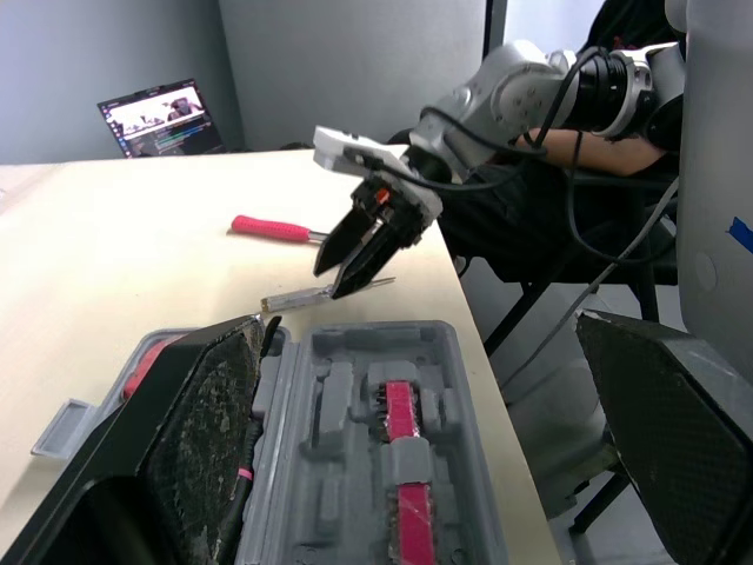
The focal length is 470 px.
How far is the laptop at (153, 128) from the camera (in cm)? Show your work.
True size: about 19.1 cm
Edge pixels: (115, 138), (209, 115)
Size in the image = sqrt((209 - 115)^2 + (138 - 115)^2) = 97 px
Distance = focal length * true size / size in the image = 470 * 19.1 / 97 = 92.5 cm
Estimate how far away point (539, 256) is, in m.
0.87
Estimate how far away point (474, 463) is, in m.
0.26
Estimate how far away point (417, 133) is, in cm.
35.4
